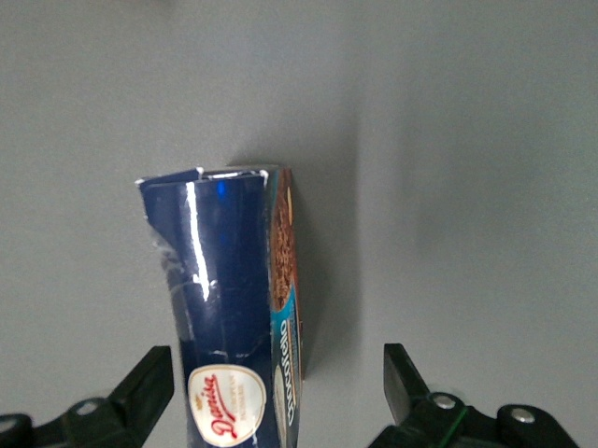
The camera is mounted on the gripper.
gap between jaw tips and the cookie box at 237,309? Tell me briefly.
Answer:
The straight-line distance between the gripper tips and the cookie box at 237,309 is 51 millimeters.
